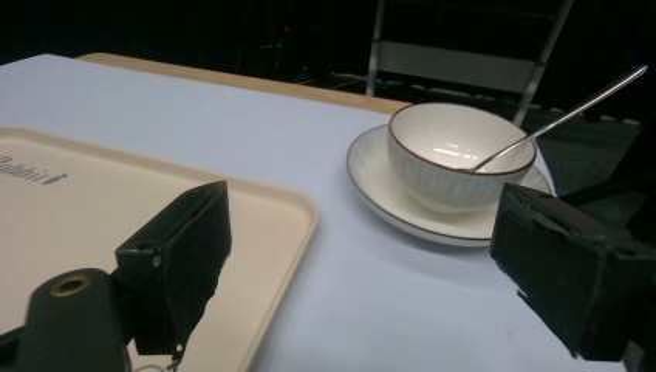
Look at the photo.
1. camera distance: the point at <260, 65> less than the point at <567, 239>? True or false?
False.
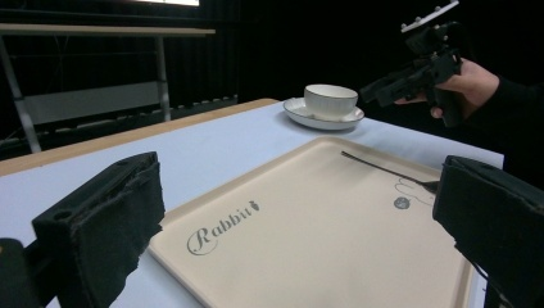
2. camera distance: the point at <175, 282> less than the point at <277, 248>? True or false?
True.
